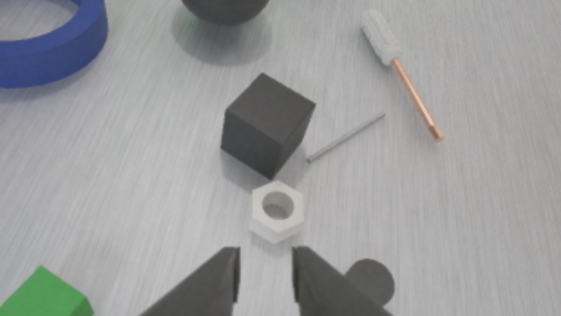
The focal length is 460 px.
[request] Who's farther from the camera here, point column 95, row 191 or the block located at column 46, row 312?
[reply] point column 95, row 191
[request] depth check: point column 408, row 133 vs the nut located at column 278, row 198, which is farther
[reply] point column 408, row 133
[request] What's the distance to the screwdriver located at column 391, row 58 from the camera position?
[reply] about 0.311 metres
